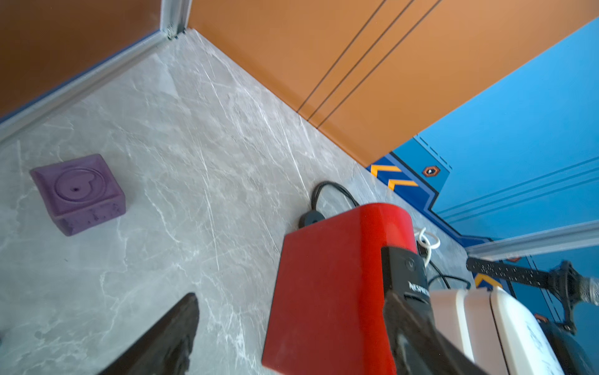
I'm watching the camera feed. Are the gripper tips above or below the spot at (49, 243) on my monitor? Below.
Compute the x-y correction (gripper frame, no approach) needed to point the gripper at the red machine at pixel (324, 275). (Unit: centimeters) 4.0 cm to the right; 12.8 cm down.
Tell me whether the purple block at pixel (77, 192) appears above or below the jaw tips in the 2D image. Above.
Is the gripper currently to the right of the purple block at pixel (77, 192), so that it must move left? Yes.
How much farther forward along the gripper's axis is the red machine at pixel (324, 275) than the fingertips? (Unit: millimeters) 126 mm.
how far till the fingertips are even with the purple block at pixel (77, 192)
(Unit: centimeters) 12.2 cm.
